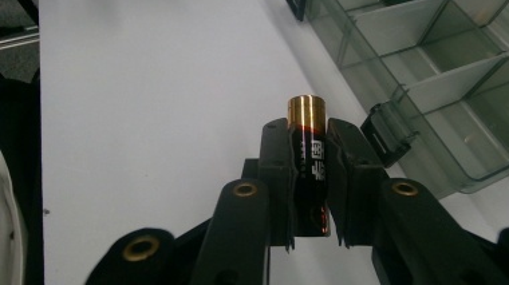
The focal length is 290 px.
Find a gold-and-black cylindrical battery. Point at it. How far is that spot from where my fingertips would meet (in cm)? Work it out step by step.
Where the fingertips would meet: at (306, 141), depth: about 11.2 cm
Gold-and-black cylindrical battery: at (306, 106), depth: about 10.0 cm
Ahead = object depth - fingertip depth = 10.0 - 11.2 = -1.2 cm
Right of the fingertips: about -0.1 cm
Down from the fingertips: about -1.3 cm
Straight-line distance = sqrt(ahead^2 + right^2 + down^2) = sqrt((-1.2)^2 + (-0.1)^2 + (-1.3)^2) = 1.8 cm
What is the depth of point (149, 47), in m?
0.195
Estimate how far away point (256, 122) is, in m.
0.171
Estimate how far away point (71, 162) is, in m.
0.154
